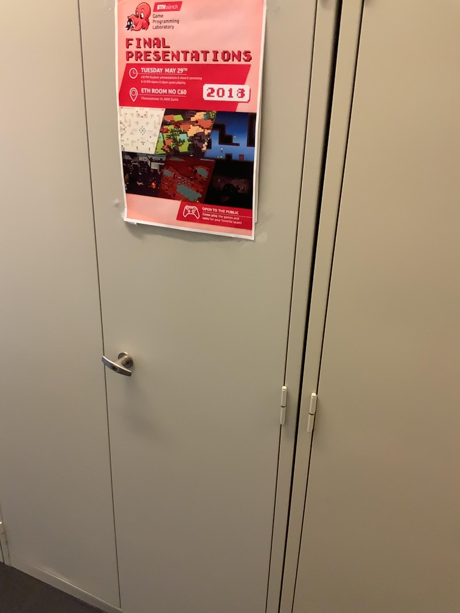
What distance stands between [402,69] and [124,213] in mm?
599

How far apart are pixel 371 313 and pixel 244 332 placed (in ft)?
0.88

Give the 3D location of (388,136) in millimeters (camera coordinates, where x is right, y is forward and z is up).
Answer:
(256, 823, 263)

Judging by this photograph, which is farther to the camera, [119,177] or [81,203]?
[81,203]

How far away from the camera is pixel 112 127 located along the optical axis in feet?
3.38

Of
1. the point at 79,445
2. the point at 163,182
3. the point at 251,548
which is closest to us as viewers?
the point at 163,182

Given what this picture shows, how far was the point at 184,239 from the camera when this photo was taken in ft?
3.44

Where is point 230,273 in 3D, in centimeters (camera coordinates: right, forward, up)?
(0, 103, 5)

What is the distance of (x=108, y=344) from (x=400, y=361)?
2.24ft

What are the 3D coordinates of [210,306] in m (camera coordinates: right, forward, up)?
(-0.04, 1.08, -0.01)

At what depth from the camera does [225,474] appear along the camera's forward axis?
122 cm

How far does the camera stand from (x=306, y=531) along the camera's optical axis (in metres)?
1.16

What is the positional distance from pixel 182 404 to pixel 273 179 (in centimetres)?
57

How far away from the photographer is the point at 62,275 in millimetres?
1238

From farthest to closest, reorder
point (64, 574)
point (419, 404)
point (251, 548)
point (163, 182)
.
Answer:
point (64, 574), point (251, 548), point (163, 182), point (419, 404)

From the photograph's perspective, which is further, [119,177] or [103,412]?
[103,412]

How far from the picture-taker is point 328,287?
95 cm

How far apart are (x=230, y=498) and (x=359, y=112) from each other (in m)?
0.91

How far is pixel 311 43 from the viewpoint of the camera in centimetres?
82

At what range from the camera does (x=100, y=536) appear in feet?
4.99

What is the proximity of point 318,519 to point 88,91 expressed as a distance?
3.40 feet

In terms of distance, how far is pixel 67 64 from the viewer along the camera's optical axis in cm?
103

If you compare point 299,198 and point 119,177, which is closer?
point 299,198
